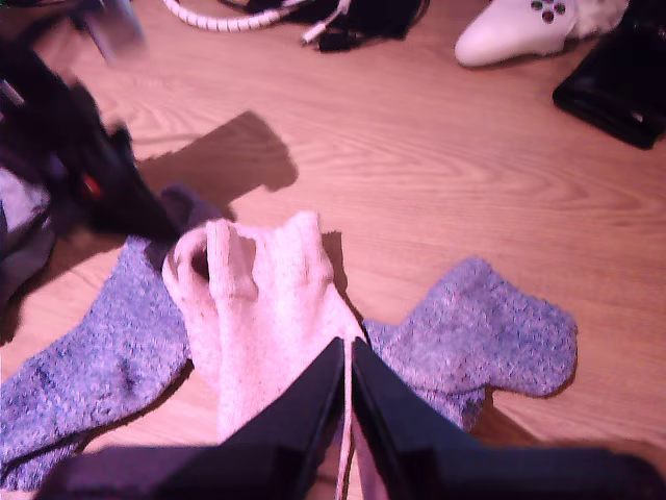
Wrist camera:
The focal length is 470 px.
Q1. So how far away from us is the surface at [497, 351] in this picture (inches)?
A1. 11.1 in

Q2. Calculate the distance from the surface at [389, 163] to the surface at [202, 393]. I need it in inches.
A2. 9.2 in

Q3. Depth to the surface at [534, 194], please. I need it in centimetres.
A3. 37.6 cm

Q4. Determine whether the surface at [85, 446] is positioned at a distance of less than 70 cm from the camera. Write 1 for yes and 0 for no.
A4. 1

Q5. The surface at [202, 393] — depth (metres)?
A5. 0.319 m

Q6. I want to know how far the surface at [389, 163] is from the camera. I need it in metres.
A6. 0.404 m

